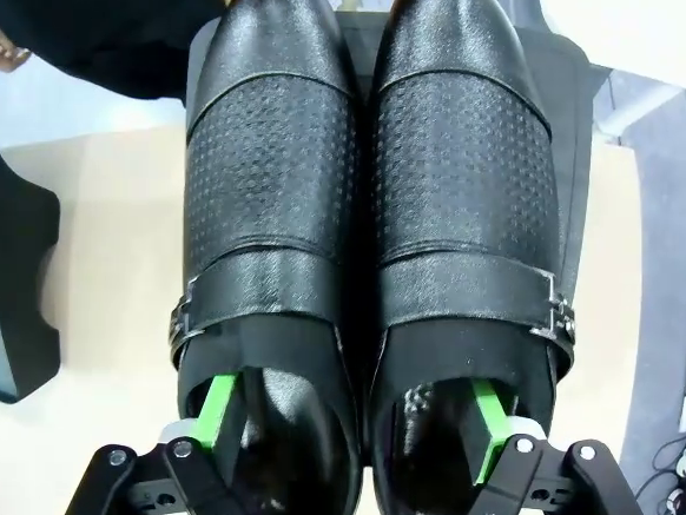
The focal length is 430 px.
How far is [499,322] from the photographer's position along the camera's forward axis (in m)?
0.104

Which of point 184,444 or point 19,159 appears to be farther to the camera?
point 19,159

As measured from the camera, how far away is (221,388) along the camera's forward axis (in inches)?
4.26

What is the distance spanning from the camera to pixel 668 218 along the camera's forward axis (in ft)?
3.579

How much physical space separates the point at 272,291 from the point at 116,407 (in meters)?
0.294

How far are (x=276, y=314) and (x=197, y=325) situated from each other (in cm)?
2.4

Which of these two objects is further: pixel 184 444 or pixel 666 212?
pixel 666 212

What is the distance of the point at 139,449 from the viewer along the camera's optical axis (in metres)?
0.312

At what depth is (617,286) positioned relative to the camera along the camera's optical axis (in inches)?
11.75

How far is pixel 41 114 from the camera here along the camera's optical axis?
1259mm

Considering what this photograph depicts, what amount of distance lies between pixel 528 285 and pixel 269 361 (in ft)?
0.233

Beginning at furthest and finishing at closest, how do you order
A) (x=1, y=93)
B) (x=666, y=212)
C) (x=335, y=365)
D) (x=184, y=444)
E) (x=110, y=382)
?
(x=1, y=93), (x=666, y=212), (x=110, y=382), (x=335, y=365), (x=184, y=444)

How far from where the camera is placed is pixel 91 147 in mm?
330

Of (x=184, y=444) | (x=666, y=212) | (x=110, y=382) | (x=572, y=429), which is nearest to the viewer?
(x=184, y=444)

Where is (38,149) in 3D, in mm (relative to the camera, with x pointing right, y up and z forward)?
(-301, 109, 338)

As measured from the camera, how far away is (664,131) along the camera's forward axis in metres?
1.101

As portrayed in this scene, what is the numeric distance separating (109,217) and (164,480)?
297 mm

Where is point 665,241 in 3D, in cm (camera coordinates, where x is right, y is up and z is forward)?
(103.0, 5.6, 109.0)

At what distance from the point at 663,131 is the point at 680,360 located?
762 mm

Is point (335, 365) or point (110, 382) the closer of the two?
point (335, 365)

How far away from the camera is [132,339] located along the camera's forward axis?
0.316m

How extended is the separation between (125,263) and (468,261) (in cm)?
29.8

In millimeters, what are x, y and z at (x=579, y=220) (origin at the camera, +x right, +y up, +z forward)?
(123, 19, 199)
